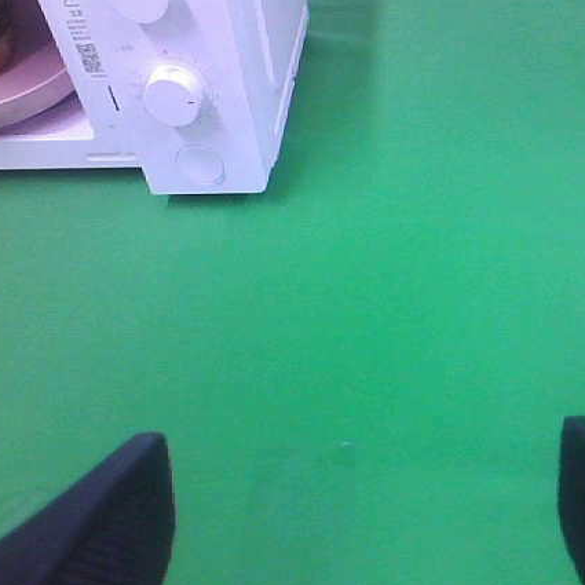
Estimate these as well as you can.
- fingertip line-up move for the control knobs: left 11 centimetres / up 3 centimetres
- fingertip plane to the control knobs: 37 centimetres
